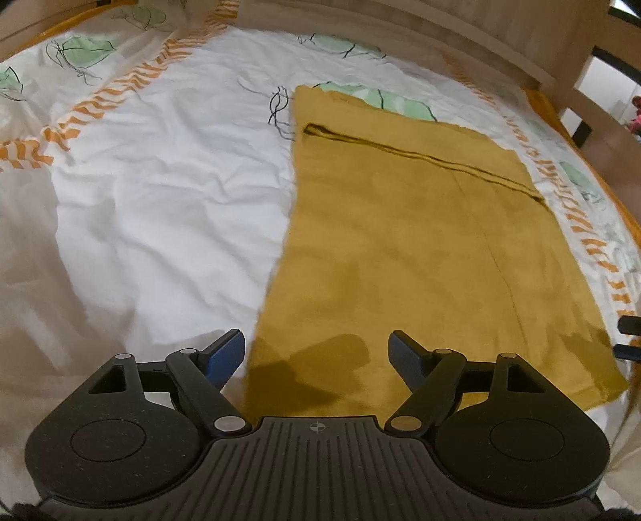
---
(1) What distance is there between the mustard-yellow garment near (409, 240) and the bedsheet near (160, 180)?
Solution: They're about 20.8 cm apart.
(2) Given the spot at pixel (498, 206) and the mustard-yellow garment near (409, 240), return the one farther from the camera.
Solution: Farther: the spot at pixel (498, 206)
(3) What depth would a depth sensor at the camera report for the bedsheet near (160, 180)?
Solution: Roughly 21.5 cm from the viewpoint.
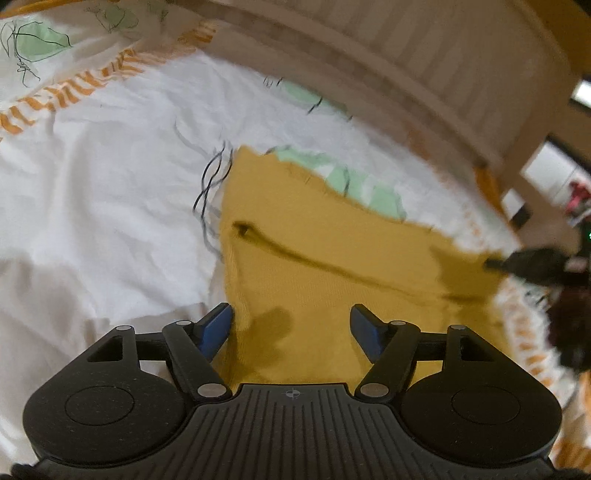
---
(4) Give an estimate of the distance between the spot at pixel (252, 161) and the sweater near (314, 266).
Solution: That's roughly 12.9 cm.
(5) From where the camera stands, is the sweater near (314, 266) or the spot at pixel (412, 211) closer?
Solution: That's the sweater near (314, 266).
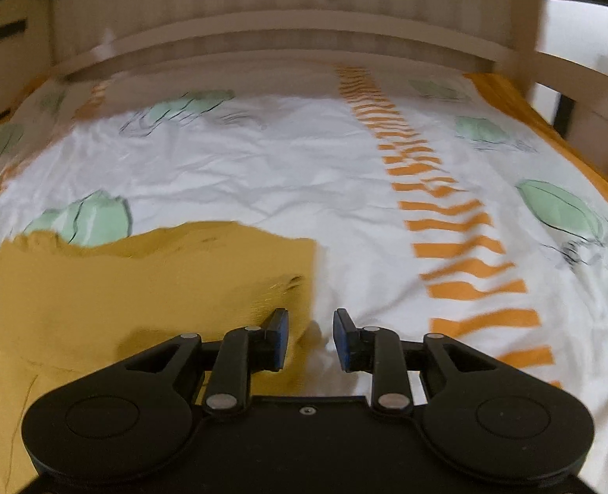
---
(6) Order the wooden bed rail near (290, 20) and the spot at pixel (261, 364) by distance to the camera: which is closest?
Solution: The spot at pixel (261, 364) is closer.
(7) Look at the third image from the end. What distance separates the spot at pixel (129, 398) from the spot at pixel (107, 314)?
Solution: Close to 10.3 cm.
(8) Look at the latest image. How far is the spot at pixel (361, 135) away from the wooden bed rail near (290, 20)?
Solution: roughly 60.5 cm
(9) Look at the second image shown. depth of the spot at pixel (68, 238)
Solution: Depth: 12.4 cm.
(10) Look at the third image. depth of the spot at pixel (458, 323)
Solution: Its depth is about 16.4 cm.
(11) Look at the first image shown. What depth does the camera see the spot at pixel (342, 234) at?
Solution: I'd estimate 21.2 cm.
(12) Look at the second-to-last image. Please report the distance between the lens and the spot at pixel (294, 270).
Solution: Somewhere near 20.0 cm.
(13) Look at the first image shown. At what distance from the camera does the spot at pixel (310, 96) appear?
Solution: Looks like 35.9 cm.
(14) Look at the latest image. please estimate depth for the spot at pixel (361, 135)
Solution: Around 35.9 cm.
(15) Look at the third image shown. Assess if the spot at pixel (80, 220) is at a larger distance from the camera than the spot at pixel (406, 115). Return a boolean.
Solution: false
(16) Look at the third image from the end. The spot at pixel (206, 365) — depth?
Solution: Roughly 9.7 cm from the viewpoint.
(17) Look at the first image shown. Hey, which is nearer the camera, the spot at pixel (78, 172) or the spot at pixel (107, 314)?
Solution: The spot at pixel (107, 314) is closer to the camera.
